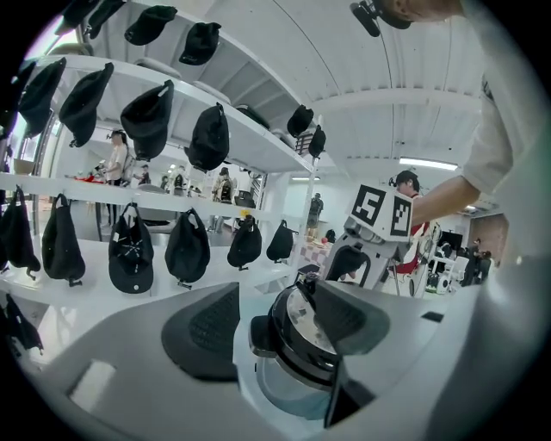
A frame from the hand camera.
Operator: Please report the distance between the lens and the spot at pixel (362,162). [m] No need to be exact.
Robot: Its depth is about 3.04m.
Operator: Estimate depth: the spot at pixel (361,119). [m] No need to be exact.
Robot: Roughly 1.68m from the viewpoint.
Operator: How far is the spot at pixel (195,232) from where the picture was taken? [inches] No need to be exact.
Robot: I'd estimate 17in.
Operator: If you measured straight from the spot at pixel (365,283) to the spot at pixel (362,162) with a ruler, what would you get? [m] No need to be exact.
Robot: ~3.98m
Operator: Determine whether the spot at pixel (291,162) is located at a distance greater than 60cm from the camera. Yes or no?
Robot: yes
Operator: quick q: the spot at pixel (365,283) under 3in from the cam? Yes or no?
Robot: no
